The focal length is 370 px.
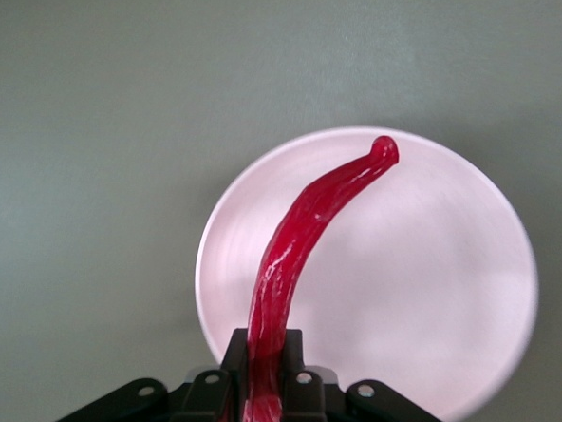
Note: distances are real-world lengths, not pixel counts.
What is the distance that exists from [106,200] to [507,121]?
0.851 ft

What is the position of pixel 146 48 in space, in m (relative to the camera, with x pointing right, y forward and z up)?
(-0.084, 0.231, 0.101)

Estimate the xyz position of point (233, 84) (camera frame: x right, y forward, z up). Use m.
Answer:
(-0.029, 0.227, 0.078)

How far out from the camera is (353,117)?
8.67 inches

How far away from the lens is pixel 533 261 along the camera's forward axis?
0.206 m

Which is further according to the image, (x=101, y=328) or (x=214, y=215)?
(x=101, y=328)

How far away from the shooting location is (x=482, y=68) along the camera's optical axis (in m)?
0.204

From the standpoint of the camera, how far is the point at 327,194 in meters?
0.147

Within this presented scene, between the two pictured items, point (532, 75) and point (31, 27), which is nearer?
point (532, 75)

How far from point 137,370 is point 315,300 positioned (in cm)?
15.3

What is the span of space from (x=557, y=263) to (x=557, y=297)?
0.074 feet

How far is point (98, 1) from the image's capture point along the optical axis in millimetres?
229

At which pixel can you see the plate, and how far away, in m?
(439, 294), 0.228 m

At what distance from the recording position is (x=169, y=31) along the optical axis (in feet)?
0.742

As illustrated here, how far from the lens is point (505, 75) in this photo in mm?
203

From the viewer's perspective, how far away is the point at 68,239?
10.49 inches

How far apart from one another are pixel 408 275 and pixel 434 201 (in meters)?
0.049

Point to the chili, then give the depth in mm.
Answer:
[310,227], 145 mm

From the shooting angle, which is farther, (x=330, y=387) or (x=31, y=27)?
(x=31, y=27)
